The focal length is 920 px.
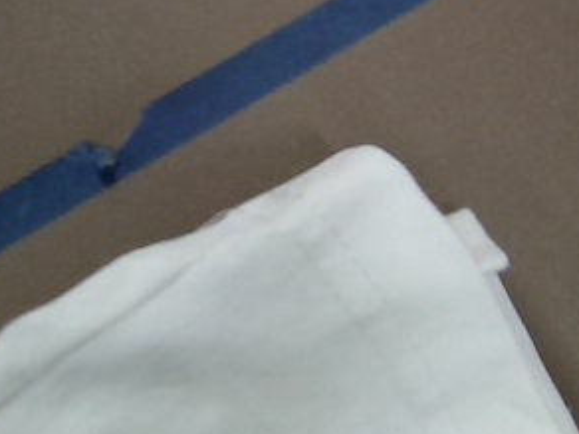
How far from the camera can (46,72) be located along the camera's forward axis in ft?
0.549

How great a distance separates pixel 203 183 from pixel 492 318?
56mm

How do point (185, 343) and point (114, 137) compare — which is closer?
point (185, 343)

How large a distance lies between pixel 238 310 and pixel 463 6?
0.073 m

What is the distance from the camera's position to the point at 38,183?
0.548 feet

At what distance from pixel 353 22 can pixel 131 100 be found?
0.044 m

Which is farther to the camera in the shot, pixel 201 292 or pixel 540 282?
pixel 540 282

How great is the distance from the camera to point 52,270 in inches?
6.57

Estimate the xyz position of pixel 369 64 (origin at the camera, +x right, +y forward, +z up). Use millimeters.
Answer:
(15, 174, 29)

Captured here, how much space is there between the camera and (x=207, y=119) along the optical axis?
6.71 inches

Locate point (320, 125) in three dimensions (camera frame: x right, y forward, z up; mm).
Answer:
(6, 173, 17)

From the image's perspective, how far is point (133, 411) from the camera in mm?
148

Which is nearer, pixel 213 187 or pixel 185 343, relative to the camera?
pixel 185 343

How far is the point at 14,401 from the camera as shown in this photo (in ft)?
0.471

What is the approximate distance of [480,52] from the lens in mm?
176

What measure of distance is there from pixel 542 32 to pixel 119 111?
81mm

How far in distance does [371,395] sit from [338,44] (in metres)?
0.065

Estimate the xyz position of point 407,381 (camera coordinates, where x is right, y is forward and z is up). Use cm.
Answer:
(2.0, 15.9, -2.8)

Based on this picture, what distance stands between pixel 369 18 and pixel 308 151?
0.091 feet

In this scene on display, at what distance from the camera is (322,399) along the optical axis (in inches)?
6.14

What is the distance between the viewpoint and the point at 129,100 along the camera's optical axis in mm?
169
